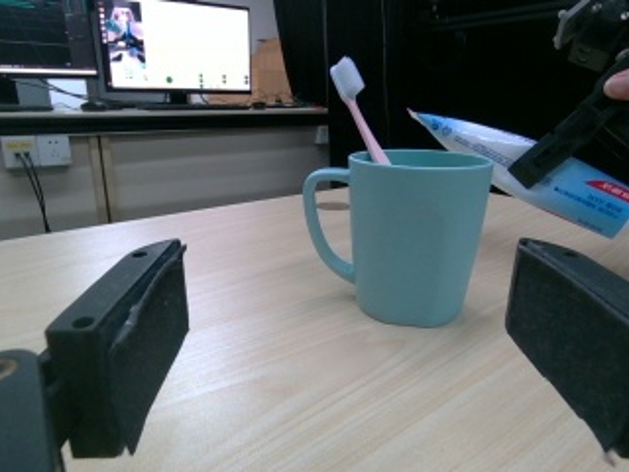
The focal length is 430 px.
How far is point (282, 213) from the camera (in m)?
0.528
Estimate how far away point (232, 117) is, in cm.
119.1
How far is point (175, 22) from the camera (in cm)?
164.3
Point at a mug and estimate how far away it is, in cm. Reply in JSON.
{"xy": [409, 236], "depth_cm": 24.3}
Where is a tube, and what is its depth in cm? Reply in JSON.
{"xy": [555, 177], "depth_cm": 32.1}
